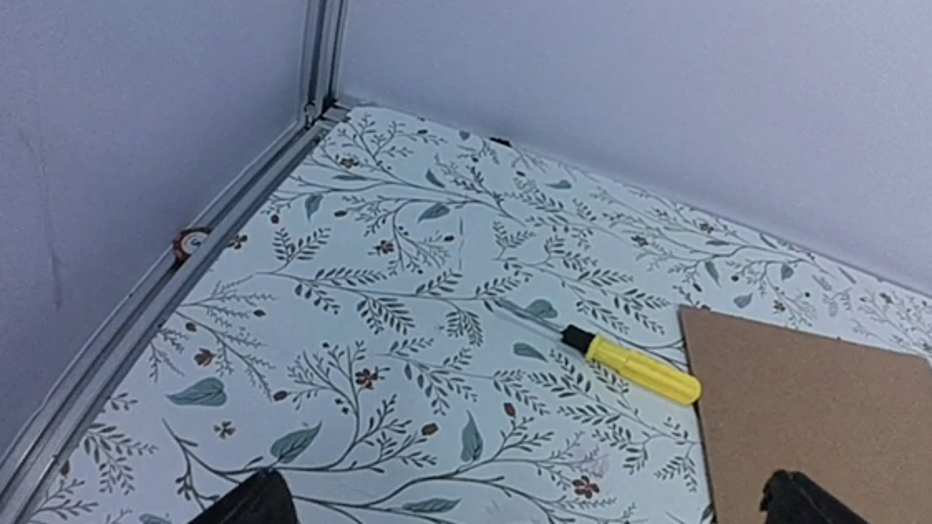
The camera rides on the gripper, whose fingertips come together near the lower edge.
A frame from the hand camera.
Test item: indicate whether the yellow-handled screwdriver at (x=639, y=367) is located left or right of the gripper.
Should be right.
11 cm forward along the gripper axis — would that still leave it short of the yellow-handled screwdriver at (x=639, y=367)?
yep
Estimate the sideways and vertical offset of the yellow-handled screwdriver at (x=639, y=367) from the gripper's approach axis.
It's 7.3 cm to the right and 14.9 cm down in the gripper's frame.
